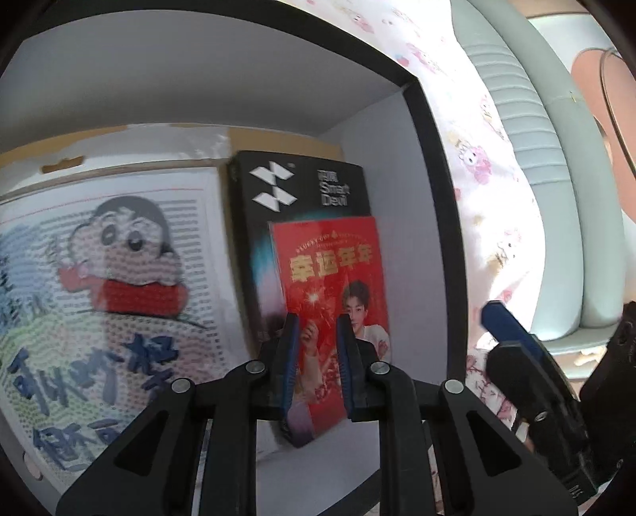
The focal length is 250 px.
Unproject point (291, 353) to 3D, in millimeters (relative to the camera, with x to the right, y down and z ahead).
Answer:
(-10, 36, 93)

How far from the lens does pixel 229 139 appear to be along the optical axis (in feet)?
0.38

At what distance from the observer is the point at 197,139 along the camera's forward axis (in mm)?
104

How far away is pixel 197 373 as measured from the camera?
0.09 m

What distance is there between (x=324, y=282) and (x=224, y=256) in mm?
60

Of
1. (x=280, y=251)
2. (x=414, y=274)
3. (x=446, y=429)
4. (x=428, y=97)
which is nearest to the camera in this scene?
(x=446, y=429)

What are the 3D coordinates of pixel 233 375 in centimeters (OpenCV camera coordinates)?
(-2.9, 4.0, 7.6)

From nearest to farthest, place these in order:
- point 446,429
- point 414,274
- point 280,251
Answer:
point 446,429 < point 280,251 < point 414,274

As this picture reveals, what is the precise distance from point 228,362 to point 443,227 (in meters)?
0.15

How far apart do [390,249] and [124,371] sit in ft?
0.62

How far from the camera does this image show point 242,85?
10.2 centimetres

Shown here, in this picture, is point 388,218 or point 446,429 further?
point 388,218

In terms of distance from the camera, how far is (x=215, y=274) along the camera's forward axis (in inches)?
4.07

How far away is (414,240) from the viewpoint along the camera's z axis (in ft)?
0.55

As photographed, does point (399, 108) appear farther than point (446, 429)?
Yes

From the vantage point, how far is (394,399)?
6.5cm

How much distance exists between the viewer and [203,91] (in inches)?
3.75

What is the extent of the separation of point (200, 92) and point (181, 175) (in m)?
0.05

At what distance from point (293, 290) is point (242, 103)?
4.55 inches

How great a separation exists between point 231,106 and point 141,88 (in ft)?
0.19

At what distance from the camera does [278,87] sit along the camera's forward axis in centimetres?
11.3

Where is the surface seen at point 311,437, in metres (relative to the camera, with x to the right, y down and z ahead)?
(-0.004, 0.116, 0.132)

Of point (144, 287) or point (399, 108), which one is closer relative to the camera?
point (144, 287)
